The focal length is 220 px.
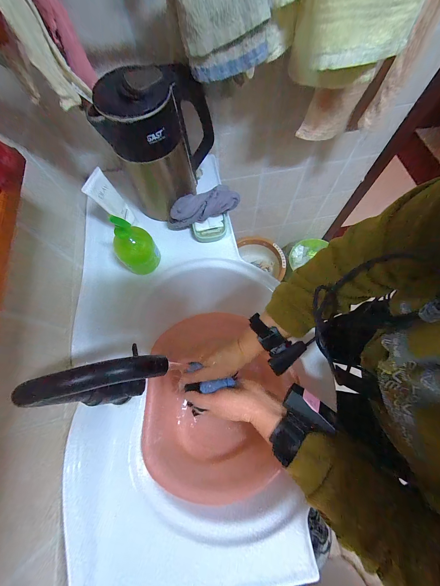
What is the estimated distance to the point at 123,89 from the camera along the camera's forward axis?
34.7 centimetres

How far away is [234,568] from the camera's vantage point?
0.335 m

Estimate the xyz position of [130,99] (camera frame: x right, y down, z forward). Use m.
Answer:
(-0.144, -0.314, 0.352)

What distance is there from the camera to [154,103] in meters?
0.355

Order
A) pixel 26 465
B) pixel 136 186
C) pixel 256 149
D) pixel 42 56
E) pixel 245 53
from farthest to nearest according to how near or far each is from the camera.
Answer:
pixel 256 149, pixel 136 186, pixel 245 53, pixel 26 465, pixel 42 56

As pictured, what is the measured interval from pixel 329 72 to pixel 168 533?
0.809 meters

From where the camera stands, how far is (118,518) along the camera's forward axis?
0.359 metres

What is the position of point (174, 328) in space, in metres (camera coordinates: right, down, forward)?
(-0.104, 0.081, 0.495)

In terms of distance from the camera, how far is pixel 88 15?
1.242 ft

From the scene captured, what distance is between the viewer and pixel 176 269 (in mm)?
552

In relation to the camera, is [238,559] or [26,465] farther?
[238,559]

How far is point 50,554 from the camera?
0.976 feet

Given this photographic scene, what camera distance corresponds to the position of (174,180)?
50.0cm

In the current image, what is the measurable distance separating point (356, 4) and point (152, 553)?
87.9 centimetres

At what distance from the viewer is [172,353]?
47.5 cm

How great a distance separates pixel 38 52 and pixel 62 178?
26.6 cm

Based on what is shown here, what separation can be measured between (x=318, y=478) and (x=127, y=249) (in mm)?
478

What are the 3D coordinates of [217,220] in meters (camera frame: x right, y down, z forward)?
(-0.005, -0.180, 0.534)

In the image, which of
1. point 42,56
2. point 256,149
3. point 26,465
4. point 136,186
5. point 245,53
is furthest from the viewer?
point 256,149

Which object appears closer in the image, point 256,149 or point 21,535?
point 21,535

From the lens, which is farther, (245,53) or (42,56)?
(245,53)

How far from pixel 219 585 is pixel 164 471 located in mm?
172

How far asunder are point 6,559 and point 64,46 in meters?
0.675
